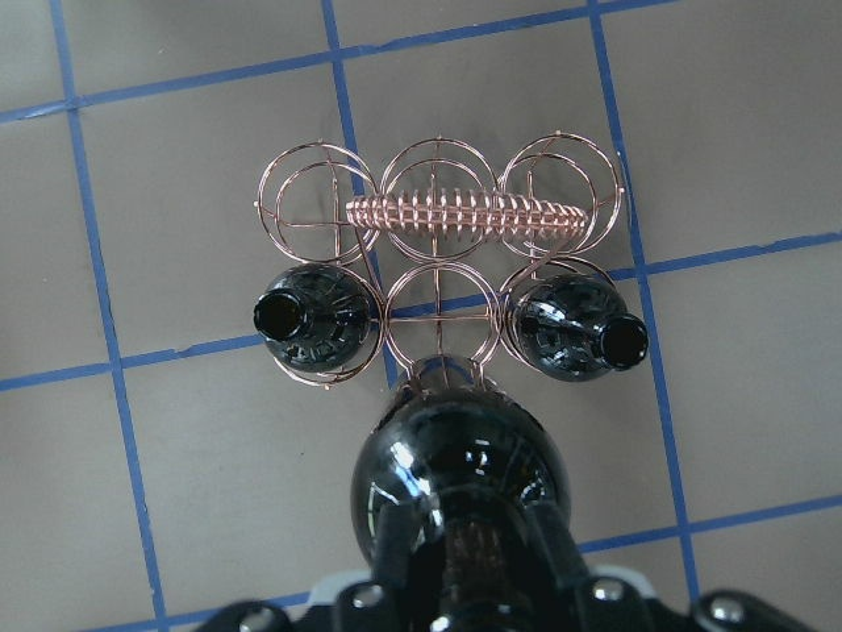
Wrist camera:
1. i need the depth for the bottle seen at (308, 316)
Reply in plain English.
The depth is 29.8 centimeters.
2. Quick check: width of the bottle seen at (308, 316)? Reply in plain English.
I'd say 7.1 centimeters.
